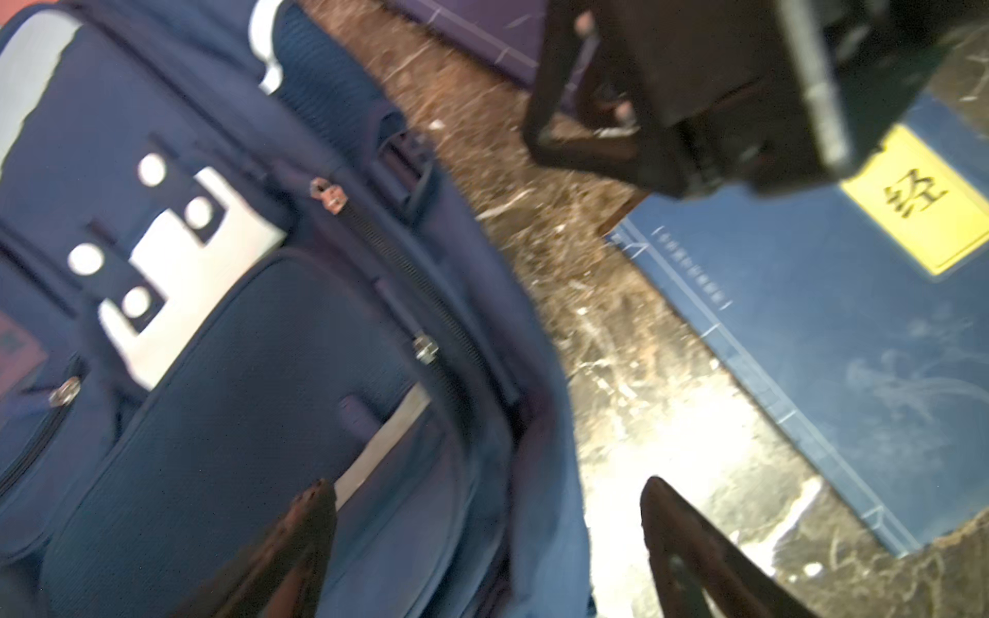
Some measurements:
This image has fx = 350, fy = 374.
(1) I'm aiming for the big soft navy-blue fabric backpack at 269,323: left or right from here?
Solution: left
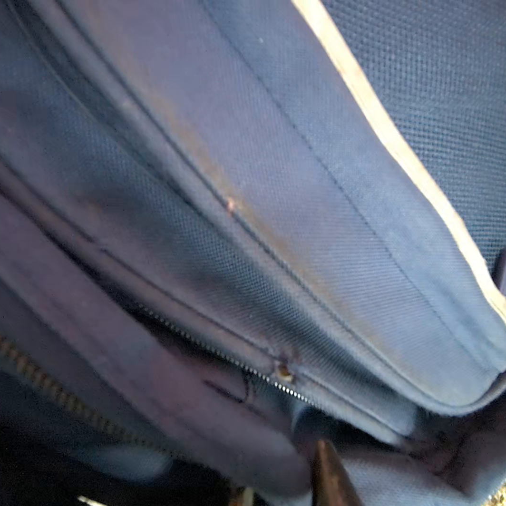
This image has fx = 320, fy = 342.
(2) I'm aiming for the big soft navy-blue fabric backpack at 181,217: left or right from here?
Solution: left
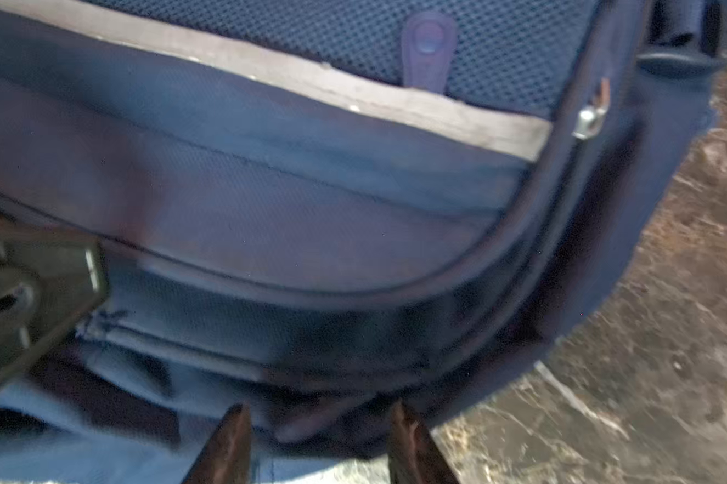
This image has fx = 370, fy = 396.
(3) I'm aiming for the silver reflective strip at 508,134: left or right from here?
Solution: right
